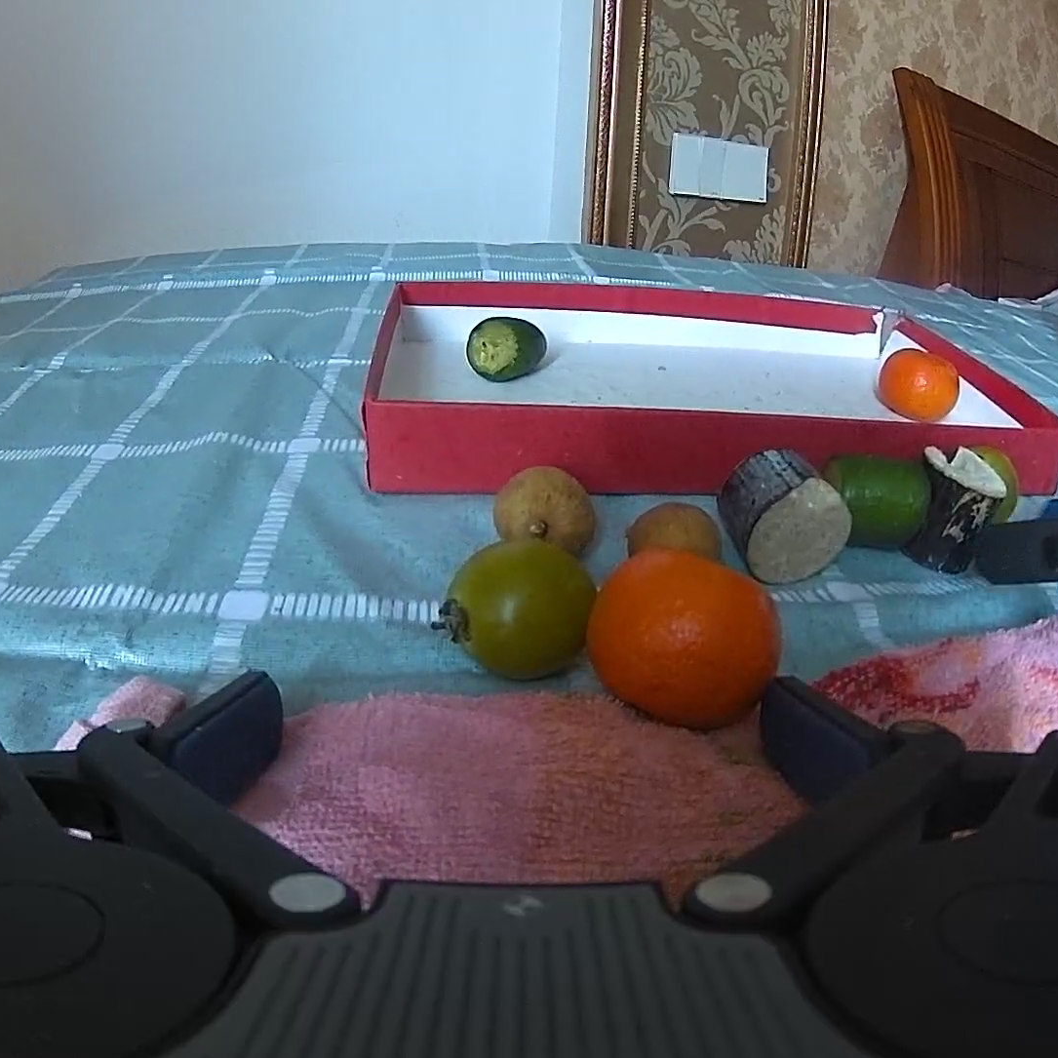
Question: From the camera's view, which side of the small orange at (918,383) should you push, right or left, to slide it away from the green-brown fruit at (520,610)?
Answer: left

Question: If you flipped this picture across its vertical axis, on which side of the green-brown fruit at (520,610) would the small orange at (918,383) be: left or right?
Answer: left

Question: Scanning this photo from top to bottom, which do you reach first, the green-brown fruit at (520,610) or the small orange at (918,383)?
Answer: the small orange

